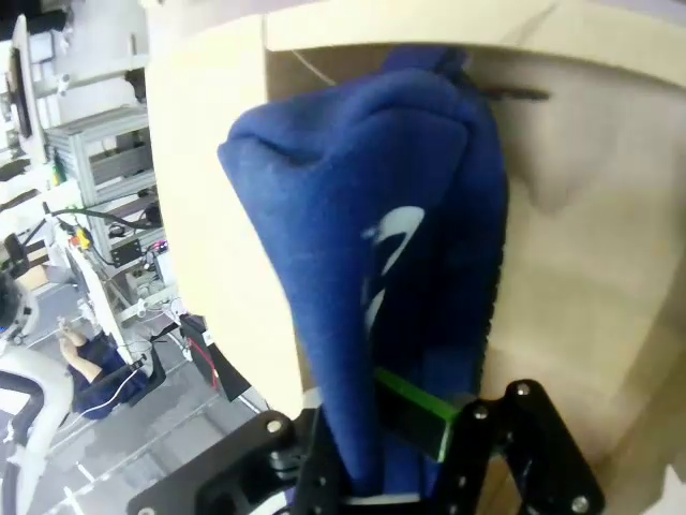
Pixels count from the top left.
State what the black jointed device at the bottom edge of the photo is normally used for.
It is normally used for gripping and holding objects.
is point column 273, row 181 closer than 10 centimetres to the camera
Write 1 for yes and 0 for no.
1
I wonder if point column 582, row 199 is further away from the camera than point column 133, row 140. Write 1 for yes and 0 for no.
0
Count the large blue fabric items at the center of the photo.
One blue fabric item
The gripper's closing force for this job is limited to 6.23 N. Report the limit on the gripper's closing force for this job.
The gripper's closing force is limited to 6.23 N.
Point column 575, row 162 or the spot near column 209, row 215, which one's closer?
Point column 575, row 162.
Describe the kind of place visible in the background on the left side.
A workshop or robotics lab
